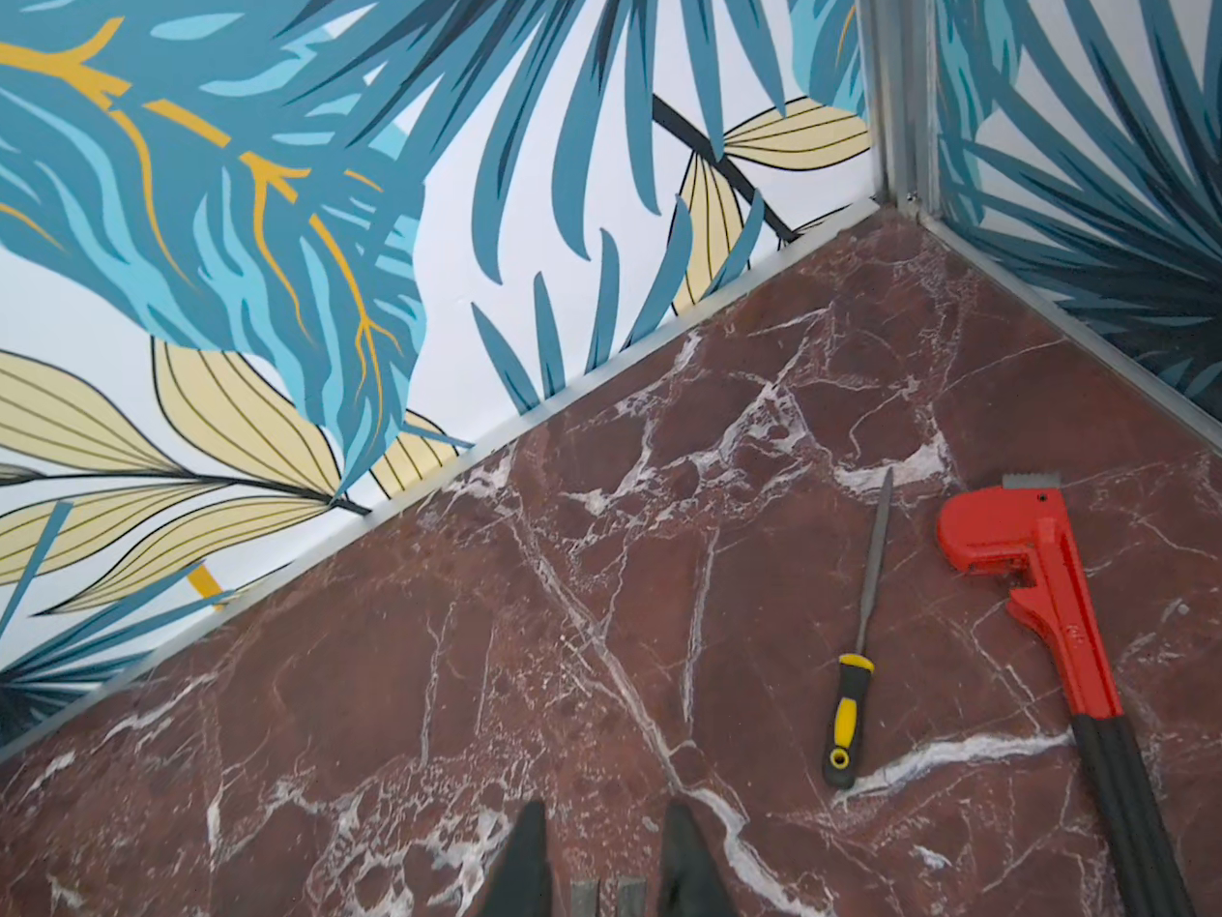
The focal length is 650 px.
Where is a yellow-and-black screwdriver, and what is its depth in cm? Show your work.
Location: (858, 670)
Edge pixels: (837, 787), (885, 475)
Size in the image = sqrt((885 - 837)^2 + (787 - 475)^2) = 316 px
Physical size: about 16.9 cm
Distance from the camera = focal length * physical size / size in the image = 650 * 16.9 / 316 = 34.8 cm
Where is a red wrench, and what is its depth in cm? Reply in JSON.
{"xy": [1006, 533], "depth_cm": 33.2}
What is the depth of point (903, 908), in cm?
29.0
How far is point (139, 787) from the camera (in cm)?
51.0
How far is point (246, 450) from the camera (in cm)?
51.7
